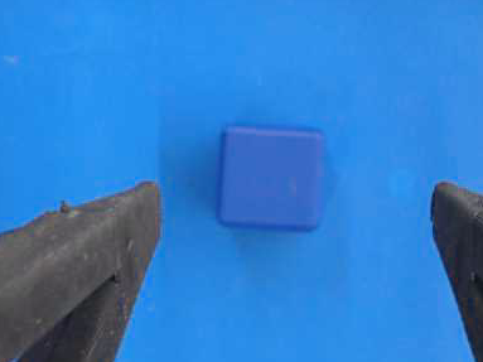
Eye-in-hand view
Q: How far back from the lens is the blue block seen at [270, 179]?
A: The camera is separated from the blue block seen at [270, 179] by 31.0 centimetres.
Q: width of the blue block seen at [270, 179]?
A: To grasp the blue block seen at [270, 179], the gripper must open about 4.0 centimetres.
